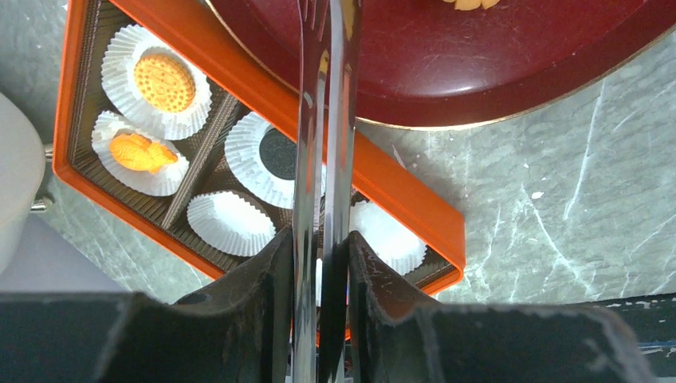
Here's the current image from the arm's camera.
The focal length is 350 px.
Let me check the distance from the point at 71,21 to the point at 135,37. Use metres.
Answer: approx 0.043 m
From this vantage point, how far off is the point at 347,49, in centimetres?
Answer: Its depth is about 12.5 cm.
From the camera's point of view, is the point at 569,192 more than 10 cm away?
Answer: yes
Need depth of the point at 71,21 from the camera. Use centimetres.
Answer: It's roughly 21.6 cm from the lens.
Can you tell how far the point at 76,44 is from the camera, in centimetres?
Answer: Estimated at 22.9 cm.
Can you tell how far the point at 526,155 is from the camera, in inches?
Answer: It's 9.8 in away.
